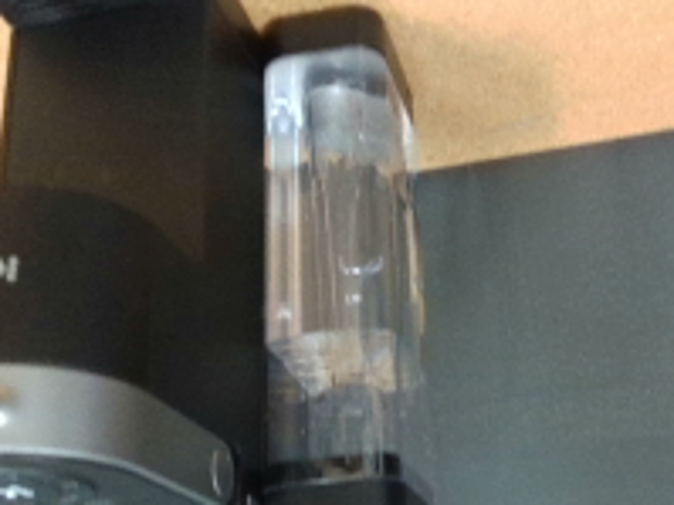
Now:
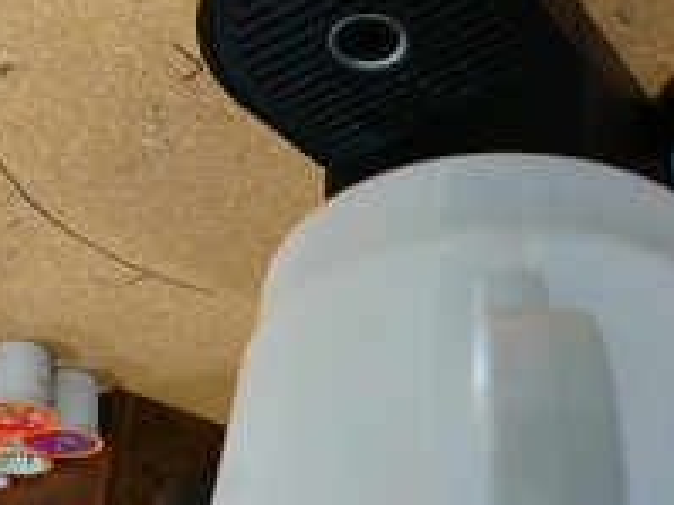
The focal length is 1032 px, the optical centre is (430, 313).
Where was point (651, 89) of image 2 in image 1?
[257, 23]
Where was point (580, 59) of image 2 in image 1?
out of view
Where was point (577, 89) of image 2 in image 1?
[202, 13]
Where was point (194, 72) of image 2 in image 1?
out of view
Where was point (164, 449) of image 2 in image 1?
out of view
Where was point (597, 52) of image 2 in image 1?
out of view
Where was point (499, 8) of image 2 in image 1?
out of view
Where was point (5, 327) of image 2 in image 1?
out of view
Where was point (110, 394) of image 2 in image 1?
out of view
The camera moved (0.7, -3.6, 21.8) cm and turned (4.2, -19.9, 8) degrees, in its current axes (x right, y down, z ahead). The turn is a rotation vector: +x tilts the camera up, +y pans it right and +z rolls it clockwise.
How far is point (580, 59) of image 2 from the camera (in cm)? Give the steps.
Same point in image 1: out of view, so can't triangulate
Estimated depth: about 37.4 cm
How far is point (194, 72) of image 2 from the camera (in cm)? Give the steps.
Same point in image 1: out of view, so can't triangulate
Estimated depth: about 42.0 cm
